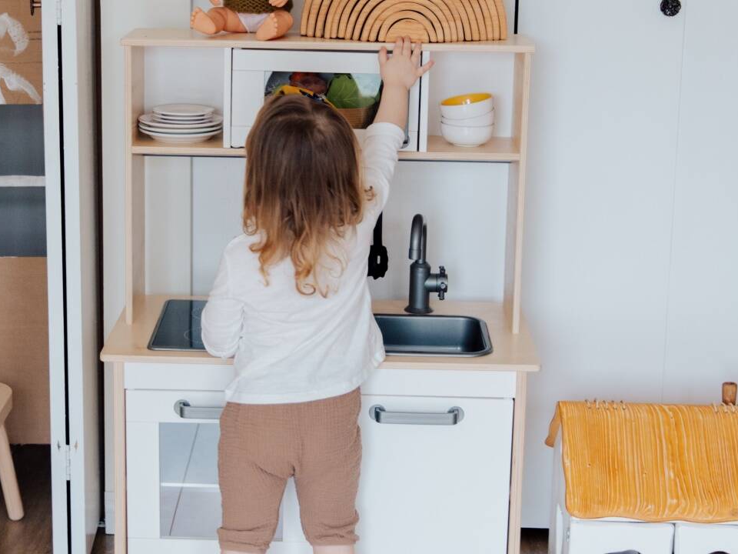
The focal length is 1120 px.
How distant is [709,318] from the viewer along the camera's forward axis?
2.86m

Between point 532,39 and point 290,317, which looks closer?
point 290,317

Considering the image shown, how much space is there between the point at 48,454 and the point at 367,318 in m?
1.55

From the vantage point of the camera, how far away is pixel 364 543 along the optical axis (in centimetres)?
249

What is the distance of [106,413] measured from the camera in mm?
2864

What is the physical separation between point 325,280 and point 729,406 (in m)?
1.08

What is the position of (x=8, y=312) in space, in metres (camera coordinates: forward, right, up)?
(3.02, -0.99, -0.10)

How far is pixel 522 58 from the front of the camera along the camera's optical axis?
2.62 metres

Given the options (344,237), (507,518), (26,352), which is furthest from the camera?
(26,352)

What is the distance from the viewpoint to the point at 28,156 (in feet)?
9.57

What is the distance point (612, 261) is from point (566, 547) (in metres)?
0.73

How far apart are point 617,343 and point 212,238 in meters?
1.07

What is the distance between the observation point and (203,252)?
9.21ft

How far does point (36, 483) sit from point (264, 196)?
62.2 inches

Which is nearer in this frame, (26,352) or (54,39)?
(54,39)

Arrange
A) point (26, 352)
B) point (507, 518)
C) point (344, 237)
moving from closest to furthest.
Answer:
1. point (344, 237)
2. point (507, 518)
3. point (26, 352)

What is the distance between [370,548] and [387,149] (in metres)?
0.89

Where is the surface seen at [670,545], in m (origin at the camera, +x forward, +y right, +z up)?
(2.54, 0.68, -0.61)

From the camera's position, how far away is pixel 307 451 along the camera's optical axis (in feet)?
7.22

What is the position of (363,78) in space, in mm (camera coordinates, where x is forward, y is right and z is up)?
(2429, -13, 431)

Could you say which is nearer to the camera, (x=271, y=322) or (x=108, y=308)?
(x=271, y=322)

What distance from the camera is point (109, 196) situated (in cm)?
273

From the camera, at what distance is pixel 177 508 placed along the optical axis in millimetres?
2464
